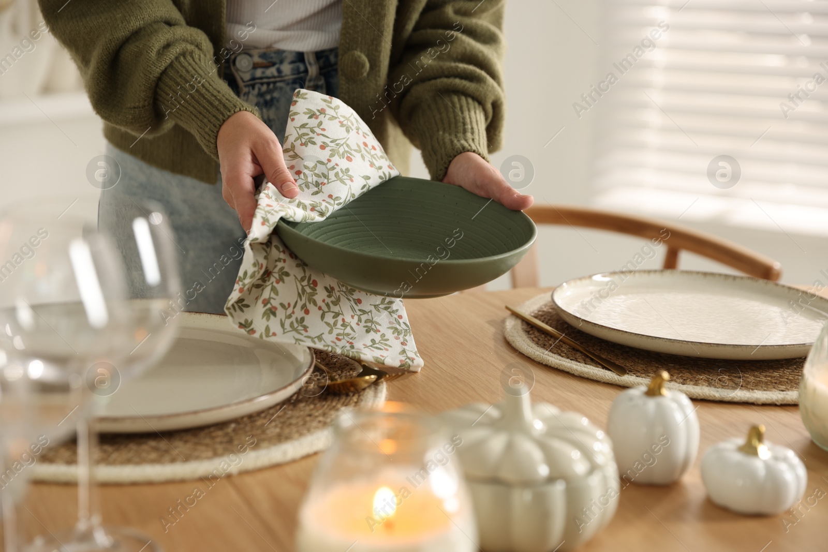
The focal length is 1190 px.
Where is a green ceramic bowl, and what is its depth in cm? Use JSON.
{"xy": [415, 238], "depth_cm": 118.5}
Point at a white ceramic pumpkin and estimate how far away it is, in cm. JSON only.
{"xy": [653, 433], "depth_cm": 92.9}
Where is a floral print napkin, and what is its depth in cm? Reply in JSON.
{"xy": [304, 288], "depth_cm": 108.6}
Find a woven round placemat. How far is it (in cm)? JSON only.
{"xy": [220, 440], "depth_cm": 96.1}
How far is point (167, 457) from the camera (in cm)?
93.4
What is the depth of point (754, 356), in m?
1.139
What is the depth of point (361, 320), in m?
1.125
